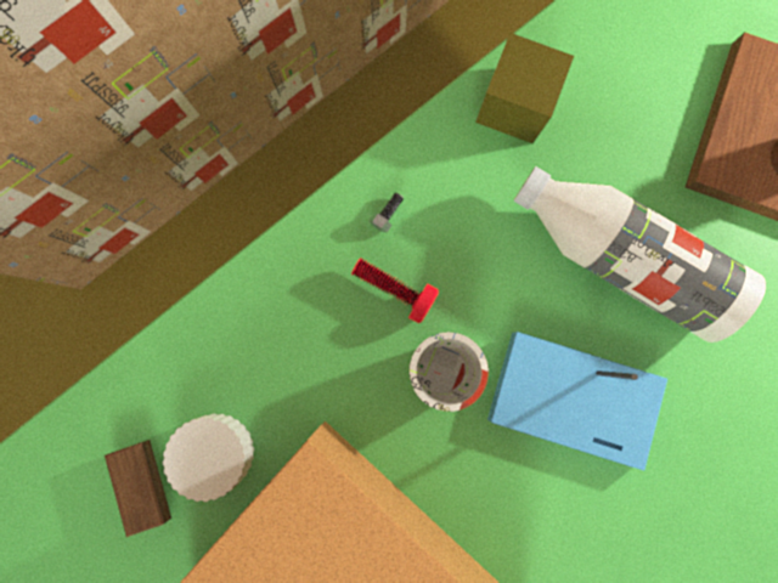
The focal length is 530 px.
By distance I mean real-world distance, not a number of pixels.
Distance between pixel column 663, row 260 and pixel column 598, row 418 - 0.125 meters
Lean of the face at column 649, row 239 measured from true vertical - 89 deg
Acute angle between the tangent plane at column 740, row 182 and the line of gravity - 90 deg
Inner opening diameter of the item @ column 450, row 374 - 0.046 meters
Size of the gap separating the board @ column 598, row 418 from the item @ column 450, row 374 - 0.021 meters
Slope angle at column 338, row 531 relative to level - 0 deg
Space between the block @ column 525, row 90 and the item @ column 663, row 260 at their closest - 0.032 meters
